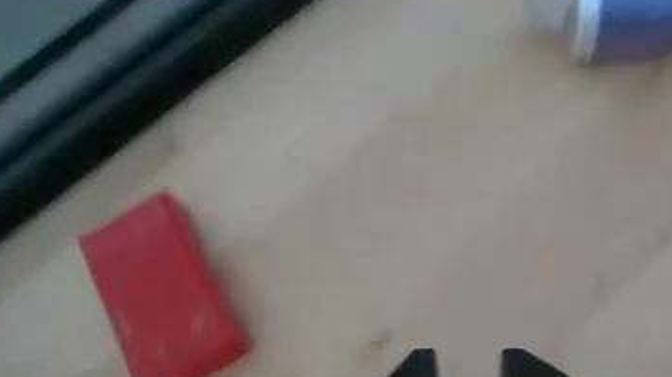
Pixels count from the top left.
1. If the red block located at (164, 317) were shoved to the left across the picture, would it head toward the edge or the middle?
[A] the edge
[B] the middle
A
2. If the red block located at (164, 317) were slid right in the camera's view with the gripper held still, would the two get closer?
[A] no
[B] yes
B
